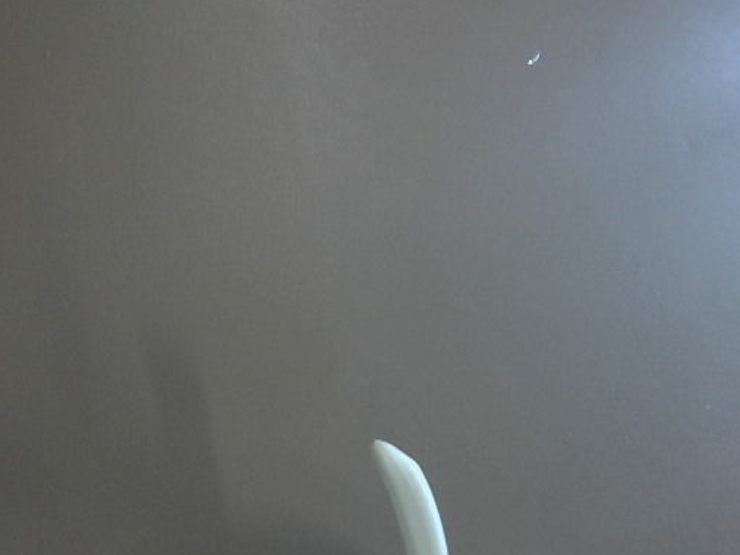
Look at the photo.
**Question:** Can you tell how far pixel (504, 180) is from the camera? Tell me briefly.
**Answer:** In camera coordinates, pixel (504, 180) has a depth of 297 mm.

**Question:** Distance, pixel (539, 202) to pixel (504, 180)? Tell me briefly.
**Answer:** The distance from pixel (539, 202) to pixel (504, 180) is 19 mm.

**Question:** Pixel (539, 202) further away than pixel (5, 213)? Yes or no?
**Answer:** yes

